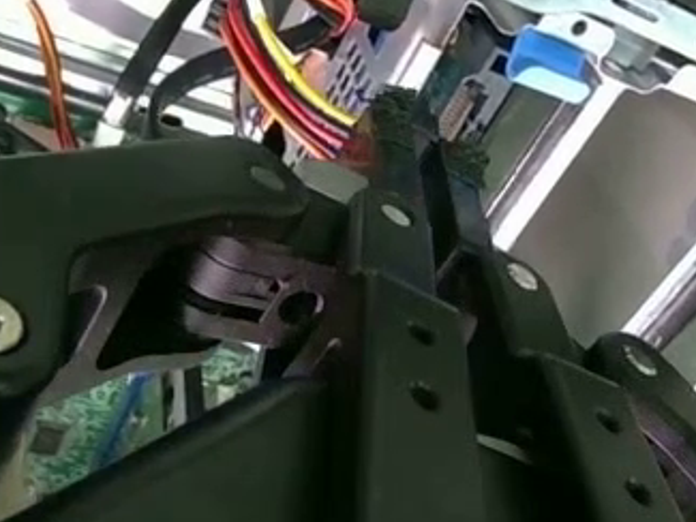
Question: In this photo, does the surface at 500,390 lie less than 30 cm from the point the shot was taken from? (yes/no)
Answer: Yes.

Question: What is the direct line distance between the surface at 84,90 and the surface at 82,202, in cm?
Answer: 25.4 cm.

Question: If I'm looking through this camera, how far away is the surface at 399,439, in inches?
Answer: 3.0 in.

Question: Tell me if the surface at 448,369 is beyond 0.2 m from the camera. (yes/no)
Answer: No.

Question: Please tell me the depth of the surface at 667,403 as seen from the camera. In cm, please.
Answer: 11.1 cm.

